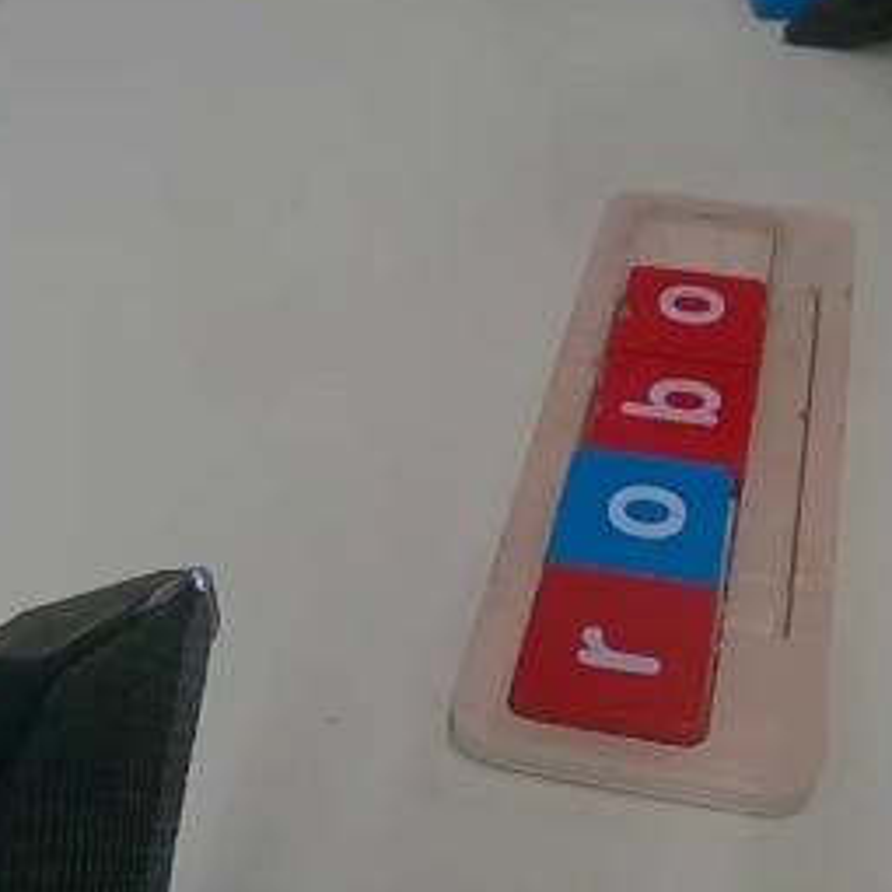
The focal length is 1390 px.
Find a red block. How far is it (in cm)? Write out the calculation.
Pixel: (620, 652)
Edges: (521, 642), (711, 669)
Size in the image = √((711 - 521)² + (669 - 642)²) = 192 px
Physical size ≈ 2.8 cm
Distance from the camera = focal length × physical size / size in the image = 1390 × 2.8 / 192 = 20.3 cm
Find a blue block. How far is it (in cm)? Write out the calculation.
Pixel: (645, 515)
Edges: (562, 504), (728, 528)
Size in the image = √((728 - 562)² + (528 - 504)²) = 168 px
Physical size ≈ 2.7 cm
Distance from the camera = focal length × physical size / size in the image = 1390 × 2.7 / 168 = 22.3 cm
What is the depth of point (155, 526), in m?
0.229
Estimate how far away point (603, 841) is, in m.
0.190
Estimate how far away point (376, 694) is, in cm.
20.6
